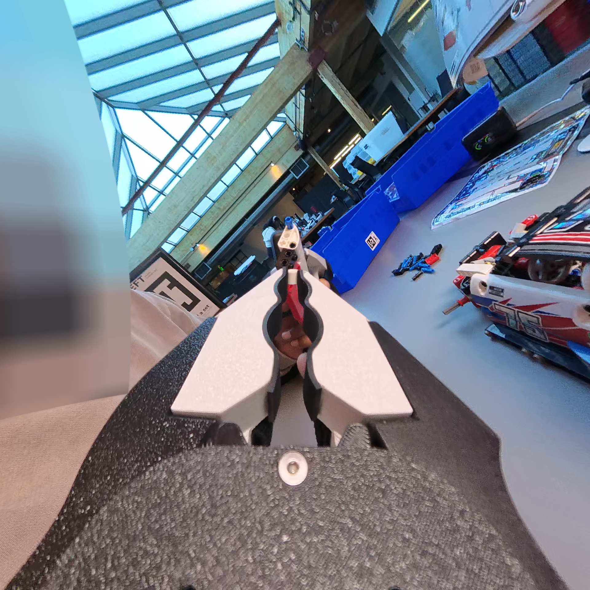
[request] How far back from the lens is point x=300, y=544?
1) 0.062 meters
2) 0.040 meters
[reply] 2)
[request] Which is the far one, point x=44, y=576 or point x=290, y=344?
1) point x=44, y=576
2) point x=290, y=344
[reply] 2)
[request] From the camera, how far is point x=418, y=486?
1) 0.168 meters
2) 0.047 meters
3) 0.089 meters
4) 0.025 meters
[reply] 2)
[request] Assess if point x=249, y=127 is at a larger distance from the camera than point x=418, y=386.
1) No
2) Yes
[reply] 2)
[request] How far away does point x=414, y=229 sit from the point where this was shot?
1) 0.510 meters
2) 0.751 meters
[reply] 1)
[request] What is the true 3D distance from point x=414, y=229 to point x=418, y=486?
1) 1.004 meters
2) 0.541 meters
[reply] 2)
[request] Calculate the distance from point x=44, y=576 to point x=249, y=127.
1) 2.913 meters
2) 24.308 meters
3) 11.984 meters
4) 5.908 meters
[reply] 4)
